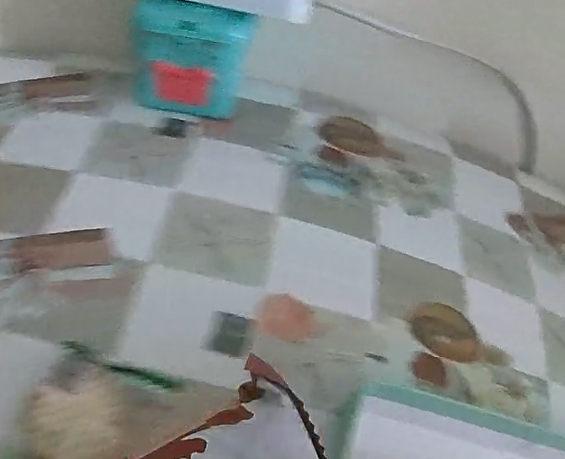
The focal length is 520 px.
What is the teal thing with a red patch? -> A teal container
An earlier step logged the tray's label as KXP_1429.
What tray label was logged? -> The logged tray label was KXP_1429.
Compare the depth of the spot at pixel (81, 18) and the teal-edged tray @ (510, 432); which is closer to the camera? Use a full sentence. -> When the spot at pixel (81, 18) and the teal-edged tray @ (510, 432) are compared by distance to the camera, the closer is the teal-edged tray @ (510, 432).
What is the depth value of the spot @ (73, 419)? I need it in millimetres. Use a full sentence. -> The spot @ (73, 419) is at a depth of 200mm.
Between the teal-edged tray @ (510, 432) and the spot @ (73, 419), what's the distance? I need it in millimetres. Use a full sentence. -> The estimated distance from the spot @ (73, 419) to the teal-edged tray @ (510, 432) is 229mm.
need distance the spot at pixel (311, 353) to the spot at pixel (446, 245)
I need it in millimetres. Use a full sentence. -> Measured point to point, the spot at pixel (311, 353) and the spot at pixel (446, 245) are 145mm apart.
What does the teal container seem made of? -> Plastic
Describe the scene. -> A blurry view shows a table covered in a grey and white checkered cloth printed with pictures. A teal container with a red patch stands near the wall, and part of a pale tray with a green edge shows in the near right corner. Reddish-brown gripper parts and a beige, lumpy item are in the foreground.
